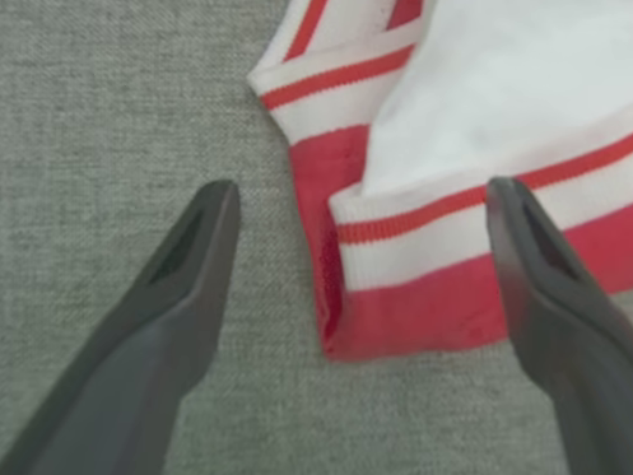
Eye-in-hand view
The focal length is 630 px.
Input: Which sits further from the lens, pixel (83, 385) or pixel (408, 391)?
A: pixel (408, 391)
B: pixel (83, 385)
Output: A
Input: Estimate the distance between the camera and pixel (566, 187).
A: 8.3 cm
B: 5.6 cm
C: 12.3 cm
D: 3.8 cm
Output: C
Input: Distance of pixel (80, 162) from the lens?
A: 6.7 cm
B: 12.1 cm
C: 3.7 cm
Output: B
Input: What's the camera depth reading for pixel (1, 344)?
A: 4.0 cm
B: 6.9 cm
C: 19.9 cm
D: 11.7 cm
Output: D
Input: What's the 3D distance pixel (83, 385) to pixel (298, 61)?
A: 7.7 cm
B: 3.7 cm
Output: A
Input: Work out how far pixel (298, 61) is from the camera's viewpoint.
A: 17.6 cm
B: 12.3 cm
Output: B
